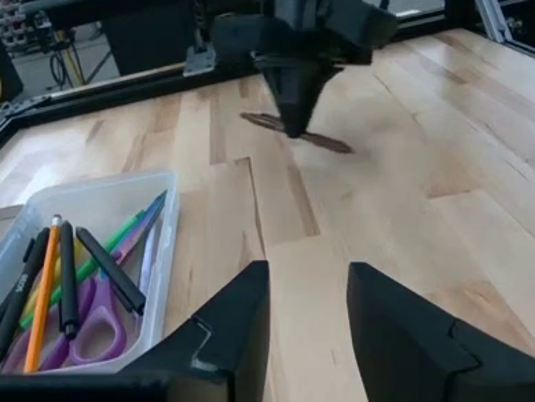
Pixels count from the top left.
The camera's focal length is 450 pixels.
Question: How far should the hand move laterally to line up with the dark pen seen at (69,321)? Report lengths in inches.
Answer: 5.4 left

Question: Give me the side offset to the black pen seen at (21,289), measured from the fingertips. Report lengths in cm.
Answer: 18.8 left

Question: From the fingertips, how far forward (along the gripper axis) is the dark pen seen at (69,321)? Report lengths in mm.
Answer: 140

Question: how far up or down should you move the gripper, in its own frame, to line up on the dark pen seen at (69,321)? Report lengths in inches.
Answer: 4.3 down

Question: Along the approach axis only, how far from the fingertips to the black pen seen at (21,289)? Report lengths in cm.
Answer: 18.1

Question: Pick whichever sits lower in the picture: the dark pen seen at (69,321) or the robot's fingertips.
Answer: the dark pen seen at (69,321)

